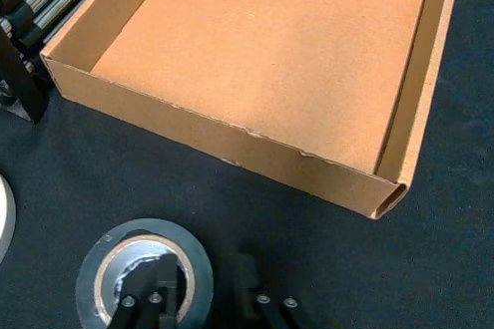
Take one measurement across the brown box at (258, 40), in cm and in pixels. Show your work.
Physical span ~ 20.2 cm
Edges: (85, 1), (434, 81)
Apparent span = sqrt((434 - 85)**2 + (81 - 1)**2) = 358 px
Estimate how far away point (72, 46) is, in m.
0.238
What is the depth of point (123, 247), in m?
0.183
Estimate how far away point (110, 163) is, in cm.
22.8
